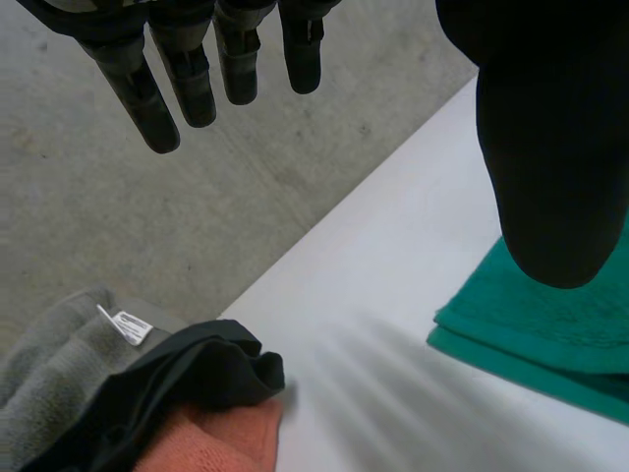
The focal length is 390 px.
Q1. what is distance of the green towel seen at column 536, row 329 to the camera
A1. About 248 mm.

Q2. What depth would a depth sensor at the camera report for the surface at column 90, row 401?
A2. About 251 mm.

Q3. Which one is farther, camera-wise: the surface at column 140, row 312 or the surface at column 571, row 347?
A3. The surface at column 140, row 312.

